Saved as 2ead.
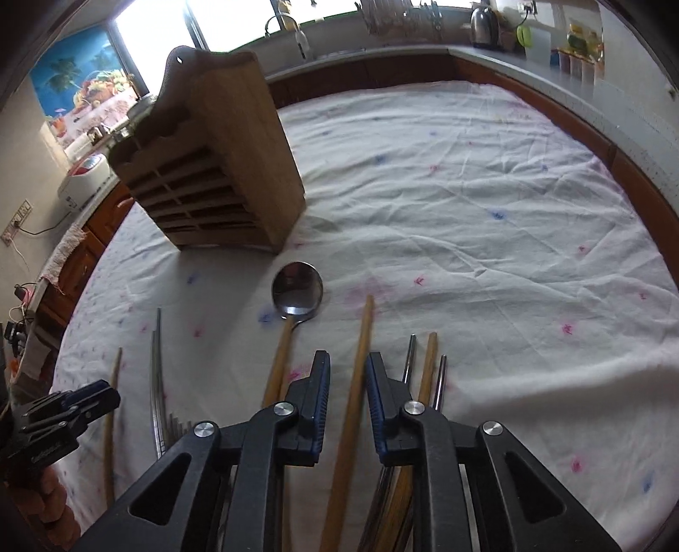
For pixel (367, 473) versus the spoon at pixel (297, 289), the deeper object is the spoon at pixel (297, 289).
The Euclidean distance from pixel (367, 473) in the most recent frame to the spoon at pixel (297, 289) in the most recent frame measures 10.6 cm.
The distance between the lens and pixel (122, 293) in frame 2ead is 23.2 cm.
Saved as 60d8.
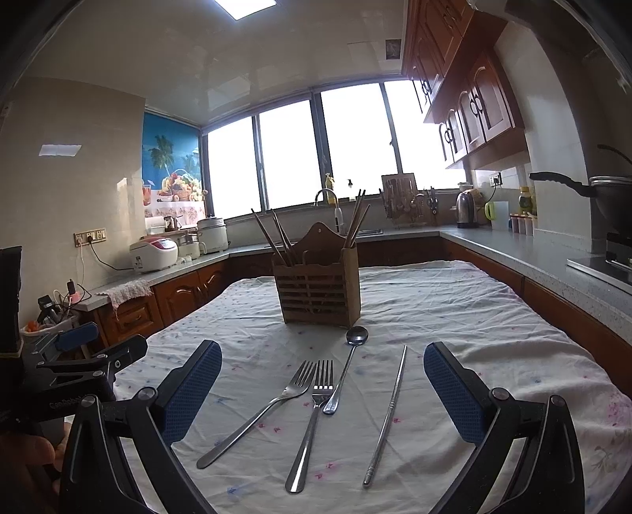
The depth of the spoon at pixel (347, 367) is 29.9 cm.
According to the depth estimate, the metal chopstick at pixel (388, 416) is 20.0 cm from the camera.
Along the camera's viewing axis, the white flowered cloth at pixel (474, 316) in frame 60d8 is 36.0 cm out.
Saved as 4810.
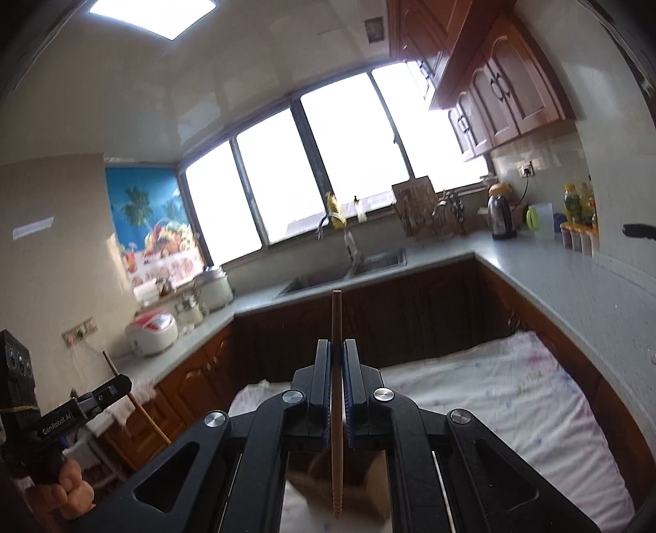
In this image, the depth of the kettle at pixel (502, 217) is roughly 102.9 cm.
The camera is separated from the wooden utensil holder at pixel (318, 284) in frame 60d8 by 42.4 cm.
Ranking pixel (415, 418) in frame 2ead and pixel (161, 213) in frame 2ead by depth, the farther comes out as pixel (161, 213) in frame 2ead.
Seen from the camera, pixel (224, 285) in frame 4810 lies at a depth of 180.7 cm.
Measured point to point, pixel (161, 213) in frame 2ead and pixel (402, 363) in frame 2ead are 23.2 cm apart.
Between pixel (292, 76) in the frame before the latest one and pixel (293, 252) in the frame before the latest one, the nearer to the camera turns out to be pixel (293, 252) in the frame before the latest one.
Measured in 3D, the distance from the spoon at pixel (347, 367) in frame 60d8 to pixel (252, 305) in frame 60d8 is 37.2 cm.
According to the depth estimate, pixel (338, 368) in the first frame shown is 13.1 cm from the camera.
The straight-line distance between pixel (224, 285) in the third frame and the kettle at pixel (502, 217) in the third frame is 187.9 cm.
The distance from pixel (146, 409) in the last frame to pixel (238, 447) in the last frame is 114.7 cm.
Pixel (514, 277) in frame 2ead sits 13.1 cm from the camera.
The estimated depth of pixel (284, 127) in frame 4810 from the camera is 180.1 cm.
